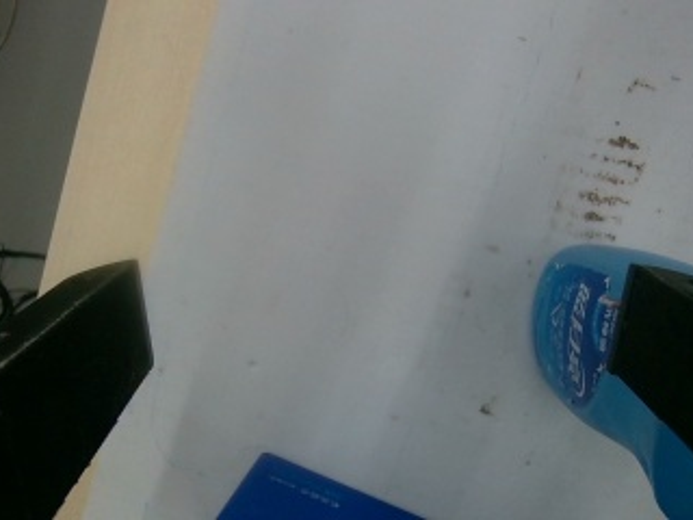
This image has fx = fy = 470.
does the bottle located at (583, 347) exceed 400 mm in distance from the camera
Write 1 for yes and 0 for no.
0
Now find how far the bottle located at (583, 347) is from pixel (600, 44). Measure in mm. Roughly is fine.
183 mm
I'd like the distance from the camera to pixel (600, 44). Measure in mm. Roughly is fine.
276 mm
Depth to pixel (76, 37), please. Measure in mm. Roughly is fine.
1018 mm
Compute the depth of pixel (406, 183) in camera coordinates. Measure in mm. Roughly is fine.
296 mm
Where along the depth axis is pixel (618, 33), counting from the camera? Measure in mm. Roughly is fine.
274 mm
